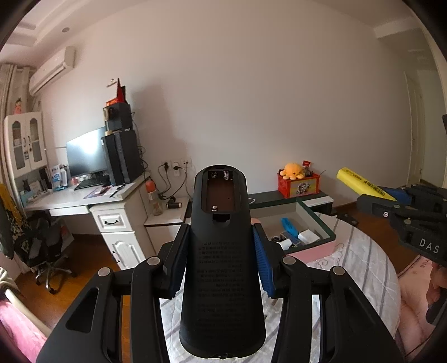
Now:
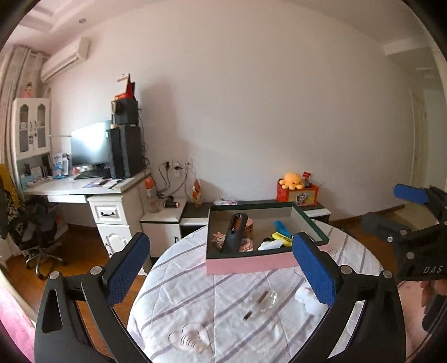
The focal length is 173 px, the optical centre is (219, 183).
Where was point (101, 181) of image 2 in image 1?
[101, 190]
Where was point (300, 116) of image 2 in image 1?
[295, 106]
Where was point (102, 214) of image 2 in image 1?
[106, 222]
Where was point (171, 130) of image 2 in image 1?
[167, 130]
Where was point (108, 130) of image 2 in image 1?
[103, 138]
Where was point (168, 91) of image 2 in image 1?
[160, 91]
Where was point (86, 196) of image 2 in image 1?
[88, 206]
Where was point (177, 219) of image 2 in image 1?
[182, 220]
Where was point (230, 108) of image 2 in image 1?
[224, 103]
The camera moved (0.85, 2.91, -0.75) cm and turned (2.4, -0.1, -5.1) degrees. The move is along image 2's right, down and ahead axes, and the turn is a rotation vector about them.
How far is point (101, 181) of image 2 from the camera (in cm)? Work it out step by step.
In image 1: (101, 190)
Lens distortion: too large to triangulate
Depth by eye ≈ 102.3 cm
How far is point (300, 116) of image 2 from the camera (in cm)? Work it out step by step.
In image 1: (295, 106)
Lens distortion: too large to triangulate
Depth by eye ≈ 131.0 cm
